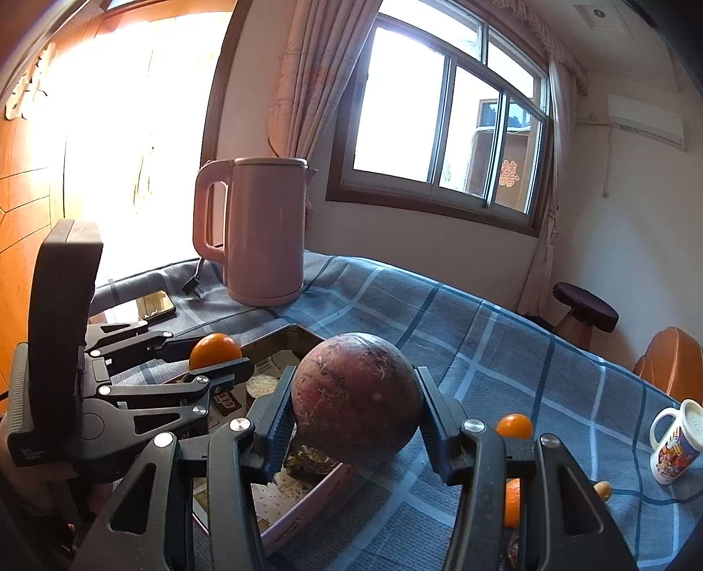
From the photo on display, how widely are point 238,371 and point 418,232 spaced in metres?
1.346

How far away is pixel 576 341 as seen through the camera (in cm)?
144.2

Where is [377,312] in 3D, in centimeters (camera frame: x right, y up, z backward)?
(3.4, -1.4, -40.3)

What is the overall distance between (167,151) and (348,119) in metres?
0.943

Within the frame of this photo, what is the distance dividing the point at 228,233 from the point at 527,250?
87.52 inches

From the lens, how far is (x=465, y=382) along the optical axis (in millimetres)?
293

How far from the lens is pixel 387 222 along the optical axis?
1279 millimetres

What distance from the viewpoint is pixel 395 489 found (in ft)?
0.573

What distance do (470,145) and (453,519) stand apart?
179.6 centimetres

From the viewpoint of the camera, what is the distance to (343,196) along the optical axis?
1.131m

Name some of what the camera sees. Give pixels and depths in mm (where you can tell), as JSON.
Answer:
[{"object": "printed white mug", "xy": [675, 444]}, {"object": "round purple passion fruit", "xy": [356, 400], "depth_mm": 78}]

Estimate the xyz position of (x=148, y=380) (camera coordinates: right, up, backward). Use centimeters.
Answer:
(-21.7, -8.2, -21.3)

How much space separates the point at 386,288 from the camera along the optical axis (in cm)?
43.1

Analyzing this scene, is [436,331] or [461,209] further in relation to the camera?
[461,209]

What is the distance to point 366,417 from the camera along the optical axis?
7.7cm

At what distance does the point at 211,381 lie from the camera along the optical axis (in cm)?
14.4

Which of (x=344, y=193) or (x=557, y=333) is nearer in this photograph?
(x=344, y=193)
